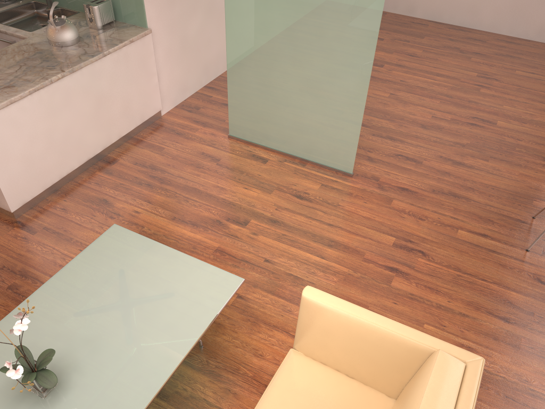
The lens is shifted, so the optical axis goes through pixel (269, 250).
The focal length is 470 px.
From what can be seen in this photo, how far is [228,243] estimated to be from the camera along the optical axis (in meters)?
3.63

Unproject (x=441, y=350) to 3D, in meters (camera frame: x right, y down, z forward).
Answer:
(0.74, 0.43, 2.01)

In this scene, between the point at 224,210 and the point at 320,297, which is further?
the point at 224,210

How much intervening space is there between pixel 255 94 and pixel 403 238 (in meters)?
1.85

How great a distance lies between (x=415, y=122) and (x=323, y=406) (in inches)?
147

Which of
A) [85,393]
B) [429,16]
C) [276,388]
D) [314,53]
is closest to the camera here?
[85,393]

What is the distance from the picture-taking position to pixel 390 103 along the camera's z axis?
5313 millimetres

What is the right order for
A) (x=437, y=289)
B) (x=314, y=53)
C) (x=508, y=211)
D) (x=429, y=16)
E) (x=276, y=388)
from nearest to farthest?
(x=276, y=388) < (x=437, y=289) < (x=314, y=53) < (x=508, y=211) < (x=429, y=16)

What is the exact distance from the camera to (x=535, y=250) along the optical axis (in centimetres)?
368

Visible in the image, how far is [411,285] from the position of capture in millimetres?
3380

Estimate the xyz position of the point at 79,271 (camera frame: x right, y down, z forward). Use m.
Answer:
(-1.06, 0.12, 2.63)

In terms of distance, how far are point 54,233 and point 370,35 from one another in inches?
111

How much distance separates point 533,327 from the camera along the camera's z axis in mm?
3144

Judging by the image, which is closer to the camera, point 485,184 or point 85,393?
point 85,393

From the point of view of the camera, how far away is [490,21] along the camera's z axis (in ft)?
22.7

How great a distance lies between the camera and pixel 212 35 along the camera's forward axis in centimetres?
528

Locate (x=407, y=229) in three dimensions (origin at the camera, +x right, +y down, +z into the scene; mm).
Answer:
(1126, -169, 3808)

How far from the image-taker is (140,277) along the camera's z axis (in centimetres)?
261

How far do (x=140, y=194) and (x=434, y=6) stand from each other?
5751 millimetres

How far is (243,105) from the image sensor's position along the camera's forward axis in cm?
439

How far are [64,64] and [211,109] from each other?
1693 millimetres

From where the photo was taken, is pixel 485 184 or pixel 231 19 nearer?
pixel 231 19

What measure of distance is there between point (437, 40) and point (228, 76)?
156 inches
